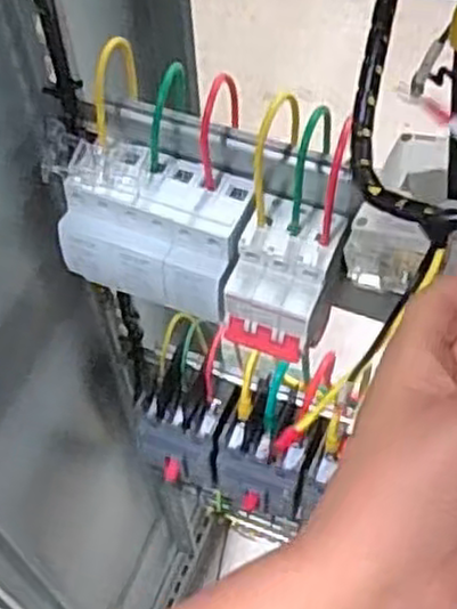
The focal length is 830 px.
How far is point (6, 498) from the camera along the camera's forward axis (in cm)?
67.1

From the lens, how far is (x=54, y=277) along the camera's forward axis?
2.137ft

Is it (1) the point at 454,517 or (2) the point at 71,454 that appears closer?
(1) the point at 454,517

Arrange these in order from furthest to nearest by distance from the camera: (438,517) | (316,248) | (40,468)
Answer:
(40,468), (316,248), (438,517)

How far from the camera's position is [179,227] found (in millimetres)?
486

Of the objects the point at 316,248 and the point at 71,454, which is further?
the point at 71,454

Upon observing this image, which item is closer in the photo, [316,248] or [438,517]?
[438,517]

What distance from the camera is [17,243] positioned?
0.59m

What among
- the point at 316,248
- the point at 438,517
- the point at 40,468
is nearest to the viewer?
the point at 438,517

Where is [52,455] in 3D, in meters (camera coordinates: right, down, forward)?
(-0.160, 0.137, 0.746)

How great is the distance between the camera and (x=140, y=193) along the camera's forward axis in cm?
48.9

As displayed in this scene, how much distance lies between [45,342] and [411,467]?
1.465ft

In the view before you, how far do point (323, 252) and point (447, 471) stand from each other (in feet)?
0.72

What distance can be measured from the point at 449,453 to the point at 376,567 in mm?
44

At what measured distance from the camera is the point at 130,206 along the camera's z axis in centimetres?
49.0

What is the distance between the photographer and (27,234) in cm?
59.4

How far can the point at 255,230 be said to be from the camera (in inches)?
19.23

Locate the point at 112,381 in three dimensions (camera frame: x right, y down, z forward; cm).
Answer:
(-12.3, 8.1, 86.4)

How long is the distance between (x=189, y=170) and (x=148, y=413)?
0.28 meters

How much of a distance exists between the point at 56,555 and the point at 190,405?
0.745ft

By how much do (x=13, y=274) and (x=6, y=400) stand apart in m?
0.10

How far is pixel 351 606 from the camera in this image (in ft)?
0.87

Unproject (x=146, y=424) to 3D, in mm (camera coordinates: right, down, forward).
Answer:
(-74, 107, 733)
